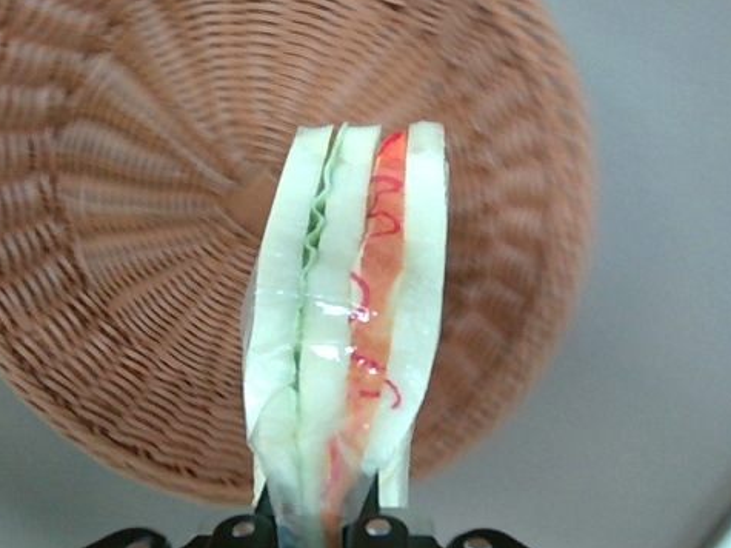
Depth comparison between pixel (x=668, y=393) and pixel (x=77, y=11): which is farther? pixel (x=668, y=393)
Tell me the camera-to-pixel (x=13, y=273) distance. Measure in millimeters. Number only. 295
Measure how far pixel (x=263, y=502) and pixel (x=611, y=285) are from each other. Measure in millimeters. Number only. 242
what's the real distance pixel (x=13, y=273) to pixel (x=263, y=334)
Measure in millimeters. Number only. 215
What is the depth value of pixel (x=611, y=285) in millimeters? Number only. 312
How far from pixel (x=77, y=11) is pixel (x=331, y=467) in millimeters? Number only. 245
